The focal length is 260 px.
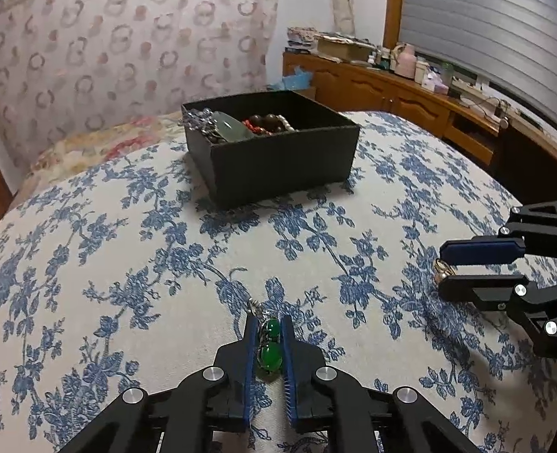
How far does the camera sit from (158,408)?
0.06 meters

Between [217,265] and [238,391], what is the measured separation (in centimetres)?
10.0

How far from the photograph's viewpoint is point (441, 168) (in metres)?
0.29

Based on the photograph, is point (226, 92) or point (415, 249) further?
point (226, 92)

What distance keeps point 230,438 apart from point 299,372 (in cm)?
5.5

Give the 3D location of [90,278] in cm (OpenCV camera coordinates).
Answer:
(-13.1, 3.2, 14.5)

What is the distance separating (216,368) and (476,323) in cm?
17.0

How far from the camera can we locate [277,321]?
0.427ft

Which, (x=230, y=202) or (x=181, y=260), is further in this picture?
(x=230, y=202)

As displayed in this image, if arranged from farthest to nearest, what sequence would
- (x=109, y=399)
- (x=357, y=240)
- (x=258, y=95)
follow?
(x=258, y=95)
(x=357, y=240)
(x=109, y=399)

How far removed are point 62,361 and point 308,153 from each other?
225 mm

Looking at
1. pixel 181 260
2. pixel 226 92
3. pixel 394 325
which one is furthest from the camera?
pixel 226 92

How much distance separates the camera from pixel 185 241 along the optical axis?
0.17 m

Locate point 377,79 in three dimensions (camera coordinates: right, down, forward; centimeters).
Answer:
(59.0, -89.7, 131.2)

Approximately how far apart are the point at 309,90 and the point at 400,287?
6.269 ft

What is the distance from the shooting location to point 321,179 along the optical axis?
225 mm

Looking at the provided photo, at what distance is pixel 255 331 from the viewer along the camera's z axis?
0.340 feet

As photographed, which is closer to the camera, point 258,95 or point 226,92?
point 258,95

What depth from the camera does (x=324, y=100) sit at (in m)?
1.75

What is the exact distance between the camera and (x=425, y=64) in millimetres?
1191

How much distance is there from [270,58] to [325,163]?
2203mm

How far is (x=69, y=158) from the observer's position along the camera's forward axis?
84.3cm

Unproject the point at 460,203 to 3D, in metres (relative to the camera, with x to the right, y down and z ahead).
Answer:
(0.199, -0.031, 0.237)
